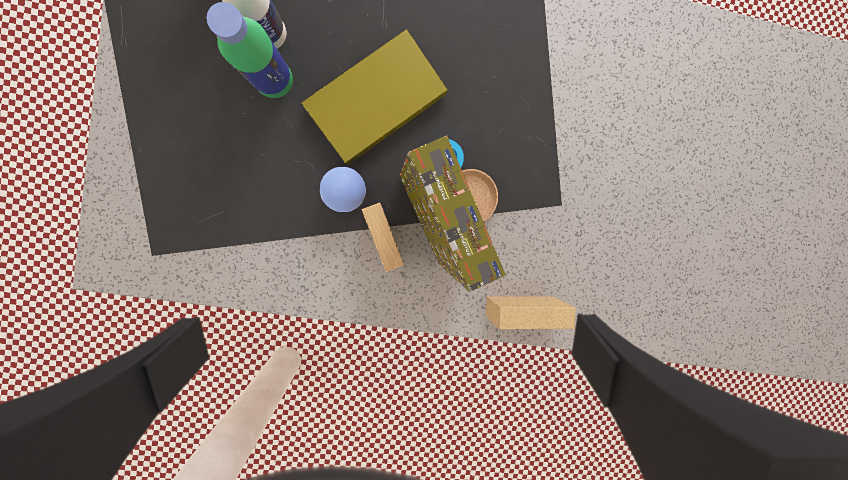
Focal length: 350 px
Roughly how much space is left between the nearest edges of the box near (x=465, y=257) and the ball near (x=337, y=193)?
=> Approx. 4.7 cm.
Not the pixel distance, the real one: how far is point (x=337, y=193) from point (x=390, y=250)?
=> Approx. 9.2 cm.
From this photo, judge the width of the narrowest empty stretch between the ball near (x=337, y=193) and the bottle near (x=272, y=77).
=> Approx. 11.6 cm.
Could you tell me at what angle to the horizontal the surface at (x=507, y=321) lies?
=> Approx. 0 degrees.
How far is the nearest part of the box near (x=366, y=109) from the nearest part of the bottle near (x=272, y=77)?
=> Approx. 2.9 cm.
